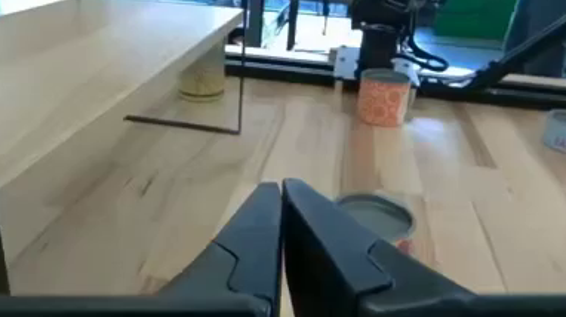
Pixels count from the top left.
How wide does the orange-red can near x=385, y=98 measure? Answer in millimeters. 61 mm
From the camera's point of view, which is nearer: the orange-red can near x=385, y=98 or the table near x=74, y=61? the table
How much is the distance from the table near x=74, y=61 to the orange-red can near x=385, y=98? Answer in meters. 0.409 m
